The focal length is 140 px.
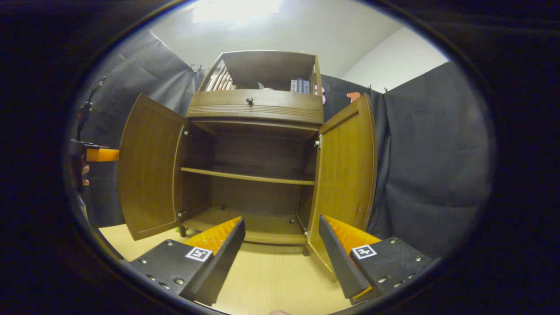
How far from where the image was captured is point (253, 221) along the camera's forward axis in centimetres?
67.5

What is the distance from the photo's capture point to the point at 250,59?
0.64 m

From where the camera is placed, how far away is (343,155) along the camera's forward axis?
32.3 centimetres

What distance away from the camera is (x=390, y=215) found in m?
0.76

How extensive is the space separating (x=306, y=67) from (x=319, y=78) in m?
0.27

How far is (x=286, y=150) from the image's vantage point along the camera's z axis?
80.9cm

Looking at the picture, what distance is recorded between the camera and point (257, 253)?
1.581 ft

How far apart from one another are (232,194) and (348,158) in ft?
2.33

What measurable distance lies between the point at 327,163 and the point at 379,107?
1073 millimetres

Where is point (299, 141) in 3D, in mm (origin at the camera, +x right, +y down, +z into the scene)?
(106, -124, 782)

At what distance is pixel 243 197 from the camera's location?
79.6 centimetres

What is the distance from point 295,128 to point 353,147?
27.5 cm

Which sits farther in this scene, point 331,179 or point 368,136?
point 331,179

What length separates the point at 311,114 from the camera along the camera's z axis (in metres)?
0.49

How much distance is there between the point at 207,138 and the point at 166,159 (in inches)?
12.37

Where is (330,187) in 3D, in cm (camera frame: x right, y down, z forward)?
(14.2, 8.6, 38.0)

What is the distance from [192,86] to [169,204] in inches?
40.05

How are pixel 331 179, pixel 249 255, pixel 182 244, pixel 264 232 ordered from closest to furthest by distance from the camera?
pixel 182 244
pixel 331 179
pixel 249 255
pixel 264 232

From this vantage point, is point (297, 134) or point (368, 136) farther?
point (297, 134)

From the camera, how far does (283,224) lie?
685 millimetres

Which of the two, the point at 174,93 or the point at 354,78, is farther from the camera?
the point at 354,78

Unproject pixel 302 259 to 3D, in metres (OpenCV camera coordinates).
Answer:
(0.096, 0.481, 0.461)

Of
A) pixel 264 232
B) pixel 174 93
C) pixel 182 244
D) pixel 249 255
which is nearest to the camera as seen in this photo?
pixel 182 244
